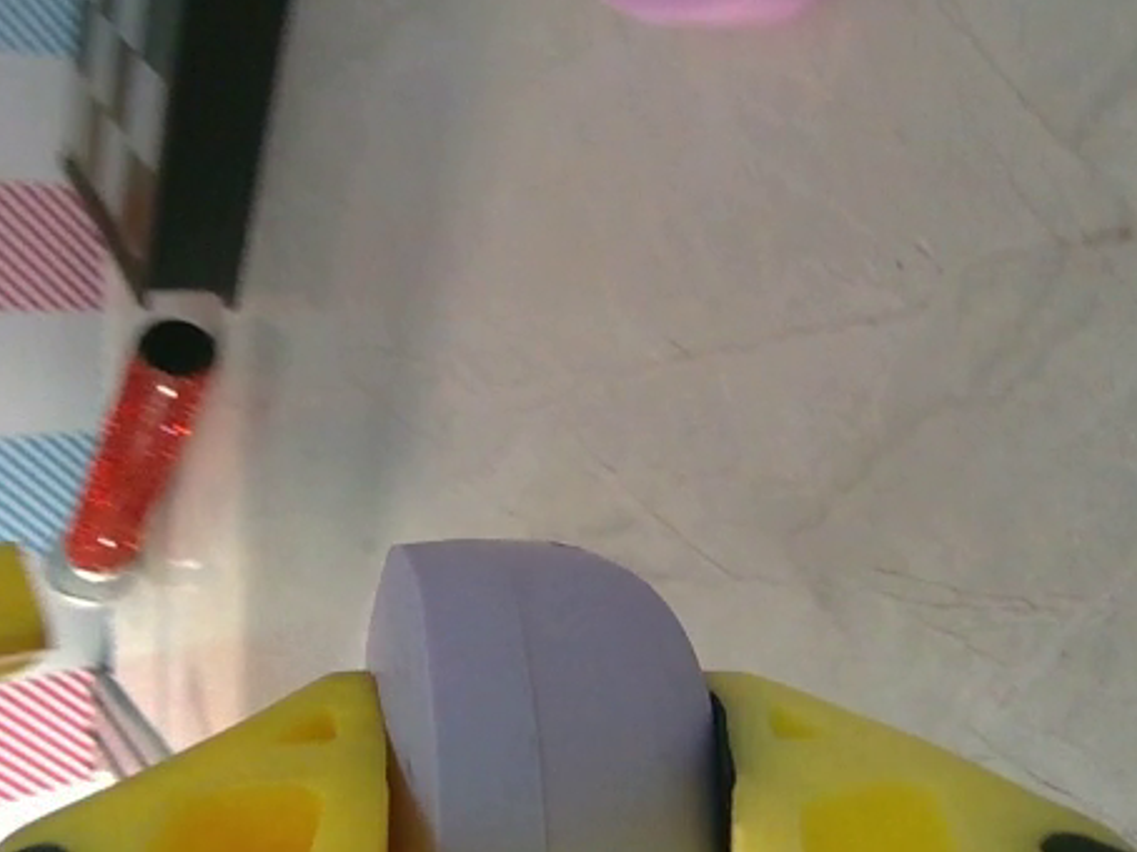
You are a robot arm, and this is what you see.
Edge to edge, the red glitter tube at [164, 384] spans 1.5 inches.
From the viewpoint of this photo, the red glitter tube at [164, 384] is 18.2 inches away.
